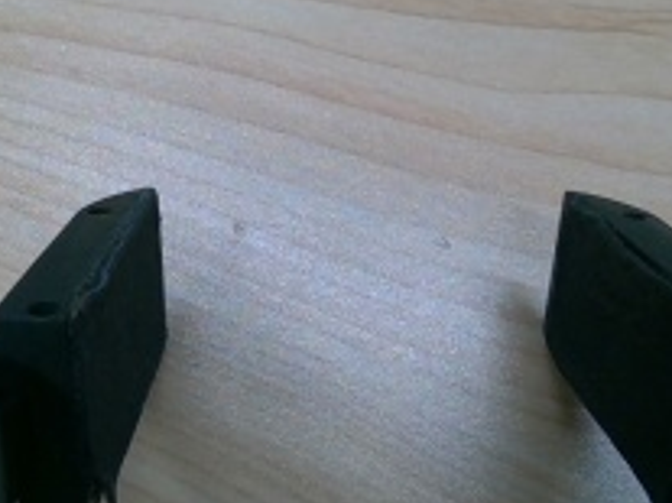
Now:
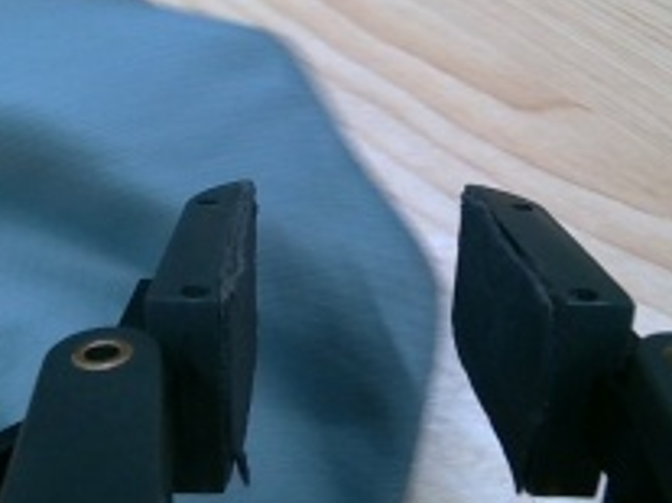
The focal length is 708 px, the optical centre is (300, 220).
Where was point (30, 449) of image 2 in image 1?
on the gripper
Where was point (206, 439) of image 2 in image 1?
on the gripper
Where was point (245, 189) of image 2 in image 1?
on the gripper
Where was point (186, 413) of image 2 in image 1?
on the gripper
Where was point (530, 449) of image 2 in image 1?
on the gripper
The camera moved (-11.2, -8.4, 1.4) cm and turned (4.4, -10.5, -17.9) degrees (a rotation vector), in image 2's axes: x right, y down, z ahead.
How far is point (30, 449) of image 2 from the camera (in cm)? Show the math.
Match in image 1: it moves with the camera, so can't triangulate
Estimated depth ≈ 5.7 cm
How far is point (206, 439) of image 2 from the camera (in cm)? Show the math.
Match in image 1: it moves with the camera, so can't triangulate
Estimated depth ≈ 7.4 cm
